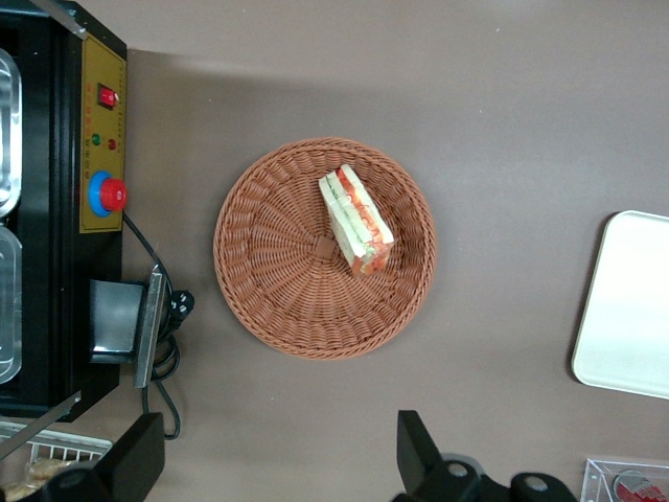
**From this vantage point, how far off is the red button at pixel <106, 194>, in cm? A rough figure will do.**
~49 cm.

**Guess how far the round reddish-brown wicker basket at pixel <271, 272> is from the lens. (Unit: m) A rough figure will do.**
~0.57 m.

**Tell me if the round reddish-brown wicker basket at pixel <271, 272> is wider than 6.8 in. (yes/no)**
Yes.

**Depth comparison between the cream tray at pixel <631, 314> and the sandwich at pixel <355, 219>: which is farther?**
The cream tray.

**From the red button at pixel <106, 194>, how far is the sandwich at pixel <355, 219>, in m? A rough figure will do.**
~0.30 m.

